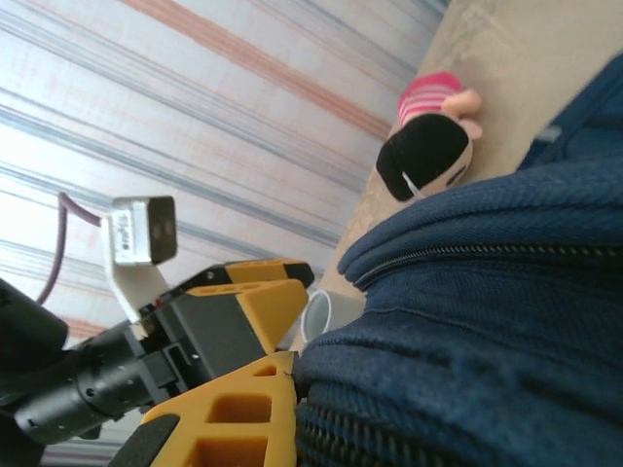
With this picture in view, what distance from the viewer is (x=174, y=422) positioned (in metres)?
0.061

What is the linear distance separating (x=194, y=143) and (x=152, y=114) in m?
0.073

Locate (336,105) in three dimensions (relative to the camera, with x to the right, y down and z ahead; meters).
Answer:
(0.047, -0.218, 0.664)

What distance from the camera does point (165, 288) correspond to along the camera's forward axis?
0.865 ft

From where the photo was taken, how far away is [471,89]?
45.3 cm

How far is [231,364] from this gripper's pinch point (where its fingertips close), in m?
0.120

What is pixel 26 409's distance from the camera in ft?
0.748

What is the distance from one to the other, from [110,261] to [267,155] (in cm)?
45.3

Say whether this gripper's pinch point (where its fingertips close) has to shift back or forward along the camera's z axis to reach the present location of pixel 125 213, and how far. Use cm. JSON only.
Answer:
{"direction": "forward", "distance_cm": 13.1}

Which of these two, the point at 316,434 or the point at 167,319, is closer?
the point at 316,434

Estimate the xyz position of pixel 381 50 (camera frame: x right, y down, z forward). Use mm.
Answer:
(123, -311, 655)

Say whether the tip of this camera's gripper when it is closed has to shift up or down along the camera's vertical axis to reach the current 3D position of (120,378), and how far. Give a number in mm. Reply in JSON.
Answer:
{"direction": "down", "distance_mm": 55}

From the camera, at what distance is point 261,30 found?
588mm

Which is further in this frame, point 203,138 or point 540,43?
point 203,138

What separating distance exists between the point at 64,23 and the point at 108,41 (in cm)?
5.4

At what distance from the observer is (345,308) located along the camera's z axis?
49.9 cm

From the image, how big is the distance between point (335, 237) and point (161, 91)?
390mm

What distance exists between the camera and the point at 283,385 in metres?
0.073

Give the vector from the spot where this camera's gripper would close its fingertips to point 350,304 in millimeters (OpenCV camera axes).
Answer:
(55, 63, 418)

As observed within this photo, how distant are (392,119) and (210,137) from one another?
1.077 feet

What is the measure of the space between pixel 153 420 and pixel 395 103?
2.328ft

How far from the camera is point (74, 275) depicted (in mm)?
618

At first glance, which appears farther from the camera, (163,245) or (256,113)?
(256,113)

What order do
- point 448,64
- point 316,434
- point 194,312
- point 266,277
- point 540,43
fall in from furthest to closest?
point 448,64
point 540,43
point 266,277
point 194,312
point 316,434

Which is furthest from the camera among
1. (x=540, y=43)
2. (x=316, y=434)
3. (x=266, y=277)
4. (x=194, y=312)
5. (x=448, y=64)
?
(x=448, y=64)

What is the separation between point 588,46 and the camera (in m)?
0.373

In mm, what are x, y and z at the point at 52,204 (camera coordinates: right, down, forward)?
(-389, -40, 576)
